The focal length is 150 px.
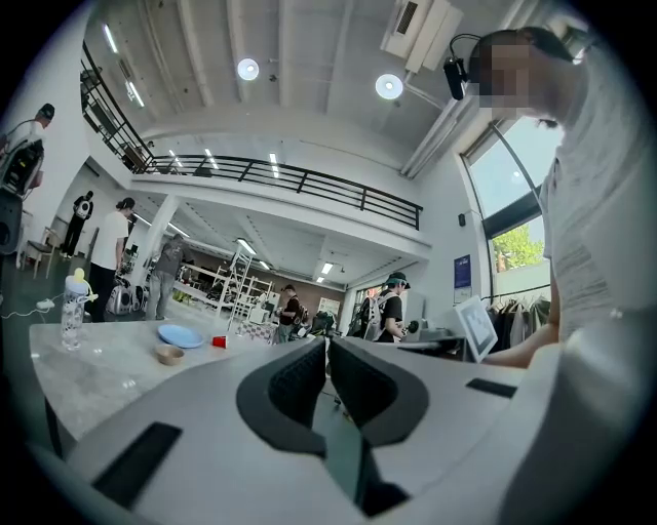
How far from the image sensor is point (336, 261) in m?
4.625

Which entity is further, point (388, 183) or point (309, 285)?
point (309, 285)

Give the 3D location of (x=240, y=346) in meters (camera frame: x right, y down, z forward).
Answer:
(-0.565, 0.569, 0.861)

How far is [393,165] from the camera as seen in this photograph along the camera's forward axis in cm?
341.0

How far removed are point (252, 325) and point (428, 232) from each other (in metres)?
3.894

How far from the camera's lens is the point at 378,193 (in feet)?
10.017

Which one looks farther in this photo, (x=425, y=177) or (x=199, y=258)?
(x=199, y=258)

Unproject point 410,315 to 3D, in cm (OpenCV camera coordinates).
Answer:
(140.0, 94.1, 234.2)

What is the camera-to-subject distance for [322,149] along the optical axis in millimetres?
3358

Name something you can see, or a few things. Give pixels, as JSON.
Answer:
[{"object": "plate", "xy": [181, 336]}]

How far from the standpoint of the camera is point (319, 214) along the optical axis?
99.88 inches

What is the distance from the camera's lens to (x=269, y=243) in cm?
456.2

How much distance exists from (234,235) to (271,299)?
9.133 feet

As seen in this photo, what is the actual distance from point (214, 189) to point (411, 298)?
409.5 centimetres

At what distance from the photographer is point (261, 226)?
355.8cm

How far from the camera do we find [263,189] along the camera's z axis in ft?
7.998

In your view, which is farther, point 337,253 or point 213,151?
point 213,151

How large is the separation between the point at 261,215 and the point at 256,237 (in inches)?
67.21
